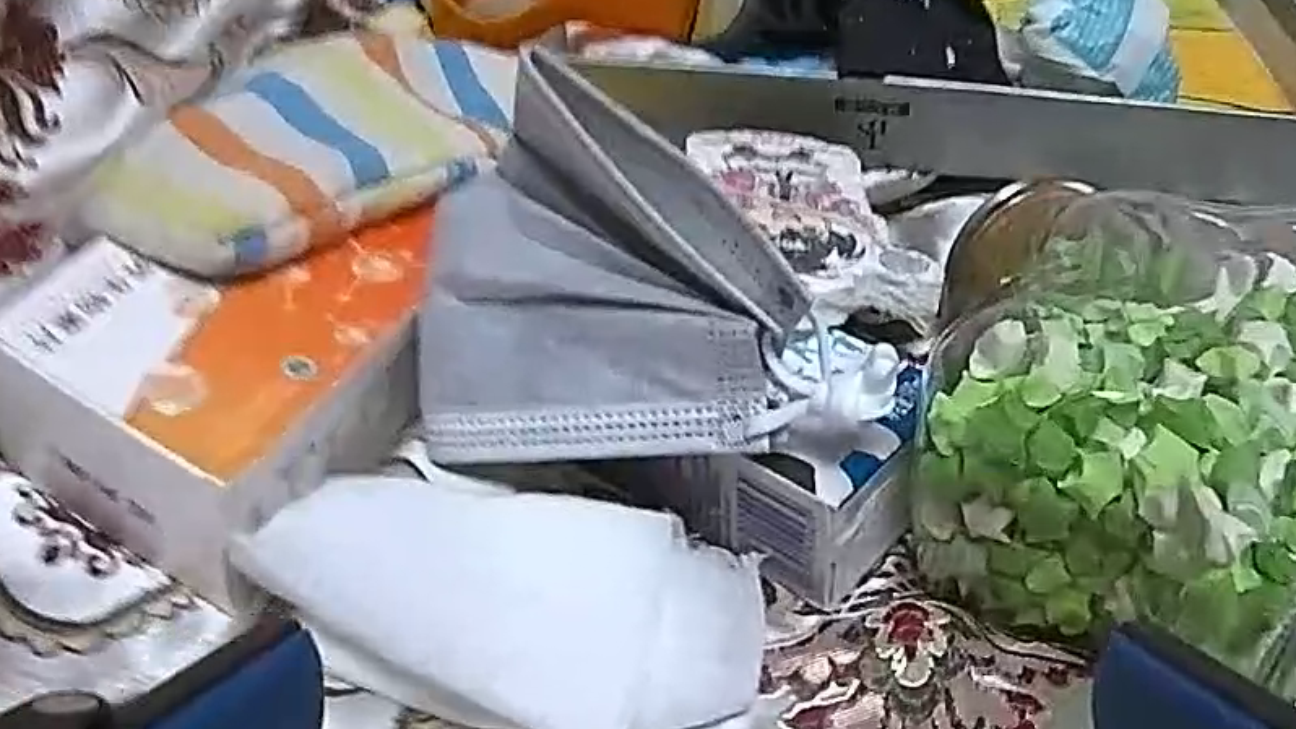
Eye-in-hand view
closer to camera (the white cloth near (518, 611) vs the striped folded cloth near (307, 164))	the white cloth
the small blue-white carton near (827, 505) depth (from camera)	25.5cm
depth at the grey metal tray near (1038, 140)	38.2cm
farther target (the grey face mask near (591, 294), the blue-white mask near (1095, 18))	the blue-white mask
